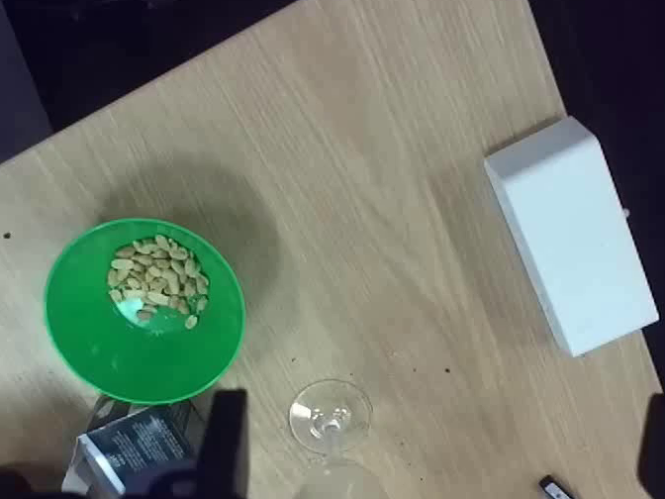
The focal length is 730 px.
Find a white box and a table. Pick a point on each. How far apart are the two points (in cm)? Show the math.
White box: pixel (571, 237), depth: about 55.5 cm
Table: pixel (356, 197), depth: about 60.3 cm
Difference in the image plane: about 16.6 cm
Depth difference = 60.3 - 55.5 = 4.8 cm
Distance = sqrt(difference in the image plane^2 + depth difference^2) = sqrt(16.6^2 + 4.8^2) = 17.3 cm
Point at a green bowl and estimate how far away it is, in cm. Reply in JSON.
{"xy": [128, 359], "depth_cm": 60.5}
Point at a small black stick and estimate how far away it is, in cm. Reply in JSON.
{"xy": [558, 494], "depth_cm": 69.3}
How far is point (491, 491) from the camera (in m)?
0.709
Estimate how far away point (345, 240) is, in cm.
61.6
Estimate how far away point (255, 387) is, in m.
0.663
